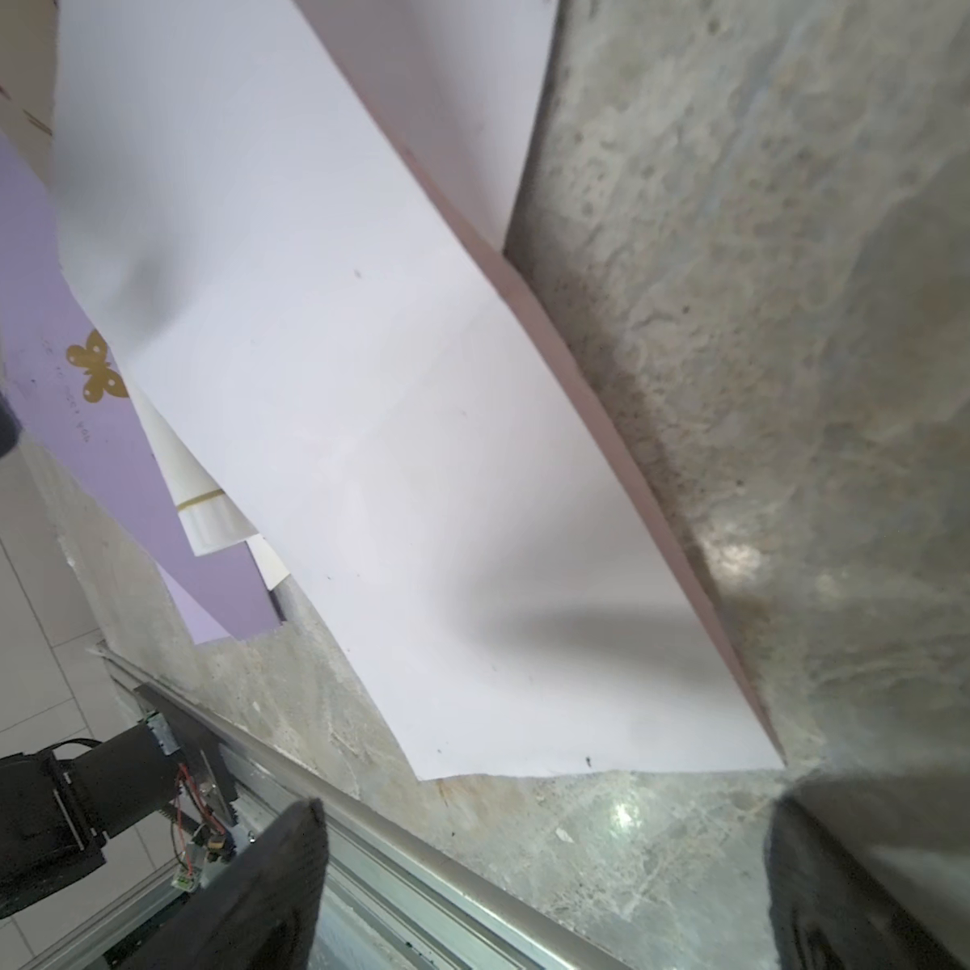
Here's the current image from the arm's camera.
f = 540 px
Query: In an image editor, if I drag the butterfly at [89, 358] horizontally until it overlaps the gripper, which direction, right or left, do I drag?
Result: right
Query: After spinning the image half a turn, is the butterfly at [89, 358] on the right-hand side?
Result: yes
